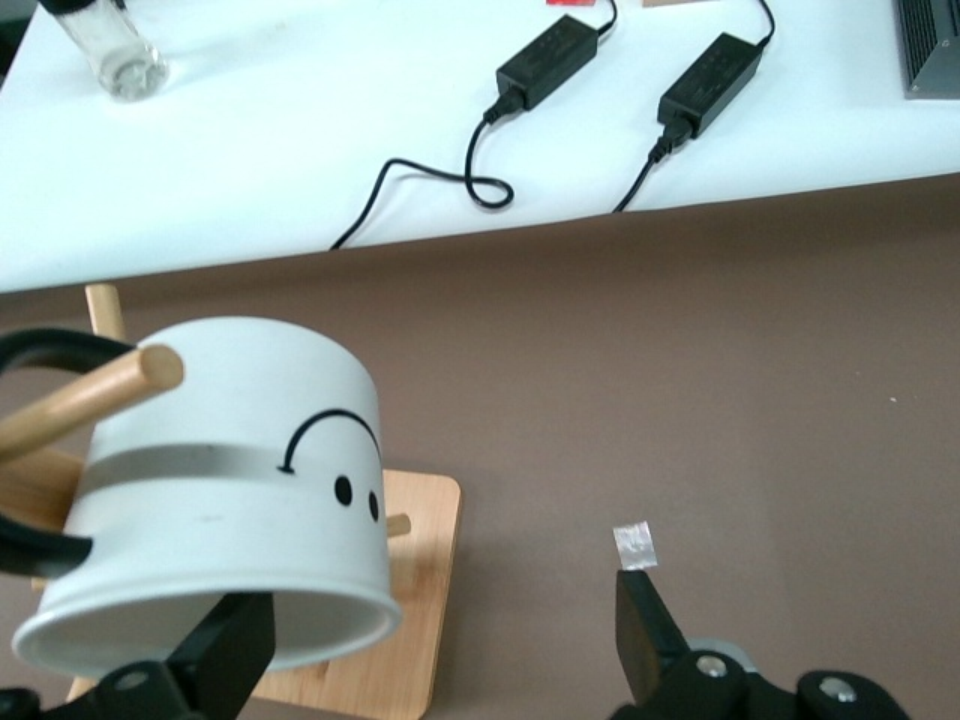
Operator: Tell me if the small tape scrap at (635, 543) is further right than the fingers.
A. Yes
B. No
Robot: A
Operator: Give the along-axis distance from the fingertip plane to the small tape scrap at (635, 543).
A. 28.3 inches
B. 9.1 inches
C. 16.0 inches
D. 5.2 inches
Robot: B
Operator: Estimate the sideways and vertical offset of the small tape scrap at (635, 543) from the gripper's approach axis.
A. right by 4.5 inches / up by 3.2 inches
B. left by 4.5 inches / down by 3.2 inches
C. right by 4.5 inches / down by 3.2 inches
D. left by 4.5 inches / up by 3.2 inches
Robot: C
